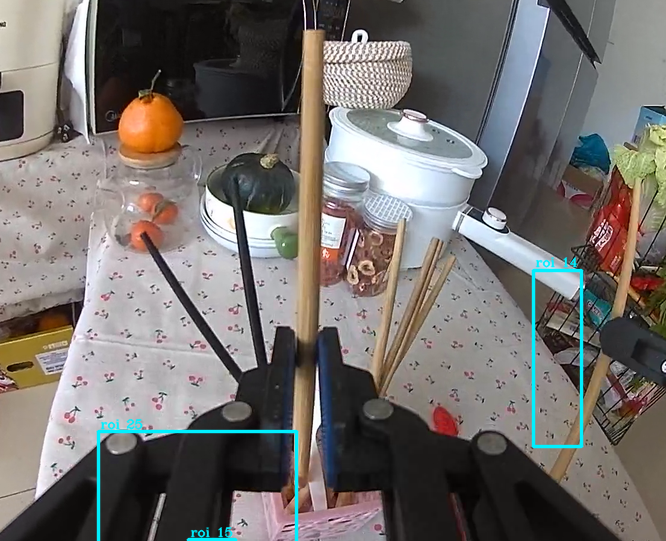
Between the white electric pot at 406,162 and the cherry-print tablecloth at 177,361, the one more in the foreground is the cherry-print tablecloth.
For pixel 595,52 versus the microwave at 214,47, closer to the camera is the microwave at 214,47.
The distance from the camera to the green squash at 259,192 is 451 millimeters.
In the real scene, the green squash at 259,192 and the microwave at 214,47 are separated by 254 millimeters, point to point.
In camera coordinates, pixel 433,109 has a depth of 705 millimeters.
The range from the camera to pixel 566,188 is 2225 millimeters.
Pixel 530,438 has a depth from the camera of 338 millimeters.
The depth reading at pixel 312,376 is 124 millimeters.
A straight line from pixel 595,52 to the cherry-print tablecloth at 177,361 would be 1328 millimeters long.
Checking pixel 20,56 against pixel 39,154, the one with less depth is pixel 20,56.
